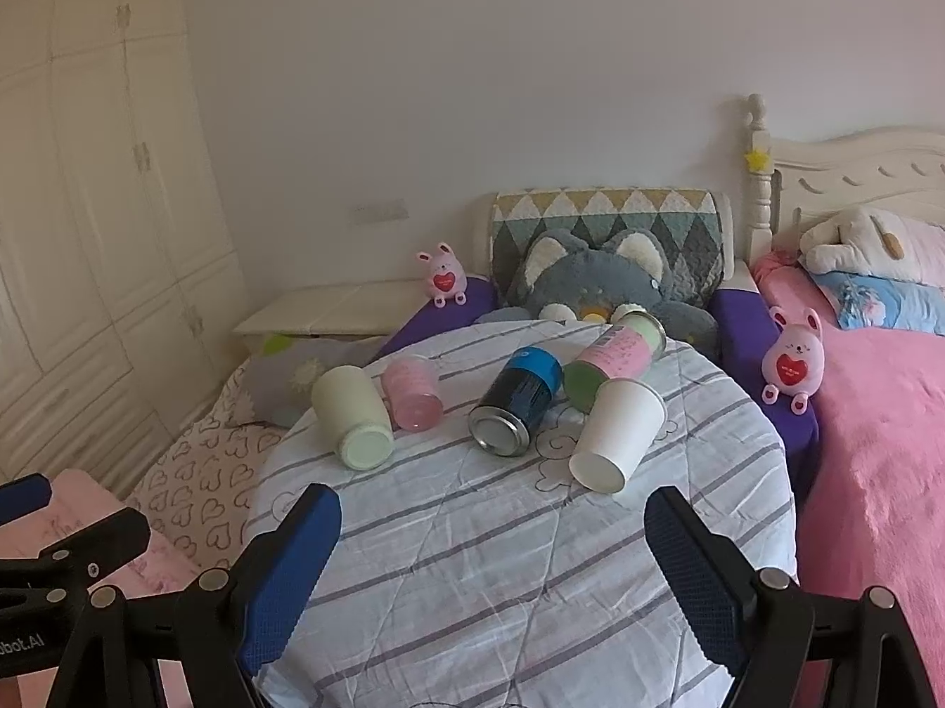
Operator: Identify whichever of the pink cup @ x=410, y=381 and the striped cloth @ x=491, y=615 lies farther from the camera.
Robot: the pink cup
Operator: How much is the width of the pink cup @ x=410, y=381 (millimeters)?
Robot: about 57 millimetres
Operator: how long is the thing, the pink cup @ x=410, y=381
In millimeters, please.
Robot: about 90 millimetres
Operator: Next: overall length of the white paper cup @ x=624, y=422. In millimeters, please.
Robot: about 105 millimetres
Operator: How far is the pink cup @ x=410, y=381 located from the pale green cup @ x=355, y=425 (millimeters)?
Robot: about 85 millimetres
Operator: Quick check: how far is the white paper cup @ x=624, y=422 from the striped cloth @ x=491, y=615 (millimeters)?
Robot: about 190 millimetres
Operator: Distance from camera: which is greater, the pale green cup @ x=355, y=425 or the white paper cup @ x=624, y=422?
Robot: the pale green cup
